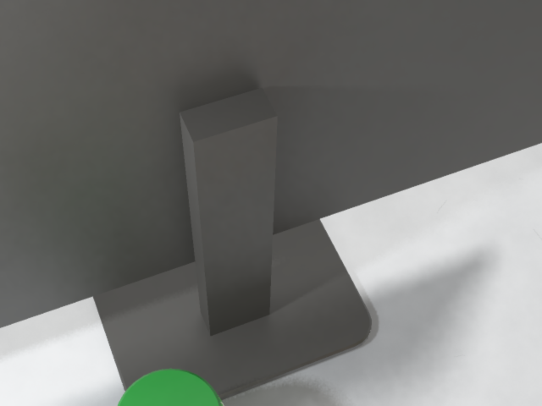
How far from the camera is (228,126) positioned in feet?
1.745

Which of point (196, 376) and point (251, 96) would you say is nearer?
point (251, 96)

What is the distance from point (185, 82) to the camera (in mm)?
520

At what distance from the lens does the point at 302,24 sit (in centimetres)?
52.0

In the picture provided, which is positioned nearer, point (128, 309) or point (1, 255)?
point (1, 255)

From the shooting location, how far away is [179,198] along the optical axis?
0.614 metres

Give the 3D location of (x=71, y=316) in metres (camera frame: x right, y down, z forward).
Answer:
(-0.175, 0.100, 0.767)

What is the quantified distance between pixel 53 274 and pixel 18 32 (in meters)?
0.233

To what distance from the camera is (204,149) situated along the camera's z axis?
535 mm

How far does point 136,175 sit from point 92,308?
23.8 centimetres

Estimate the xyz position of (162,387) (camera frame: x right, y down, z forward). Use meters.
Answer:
(-0.076, 0.129, 0.610)

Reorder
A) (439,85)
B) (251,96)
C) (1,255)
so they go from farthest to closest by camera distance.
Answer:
(439,85) → (1,255) → (251,96)

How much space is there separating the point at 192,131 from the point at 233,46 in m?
0.058

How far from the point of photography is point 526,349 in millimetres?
758

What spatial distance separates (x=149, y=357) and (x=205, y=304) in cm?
7.1

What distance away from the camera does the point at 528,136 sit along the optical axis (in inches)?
29.39

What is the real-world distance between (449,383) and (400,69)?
290 millimetres

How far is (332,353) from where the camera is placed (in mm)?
742

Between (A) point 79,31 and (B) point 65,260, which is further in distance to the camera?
(B) point 65,260

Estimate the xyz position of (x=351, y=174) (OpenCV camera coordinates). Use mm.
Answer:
(63, -22, 681)

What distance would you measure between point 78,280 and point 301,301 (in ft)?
0.692

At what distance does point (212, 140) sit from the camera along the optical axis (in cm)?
53.1

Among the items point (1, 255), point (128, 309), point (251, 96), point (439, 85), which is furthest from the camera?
point (128, 309)
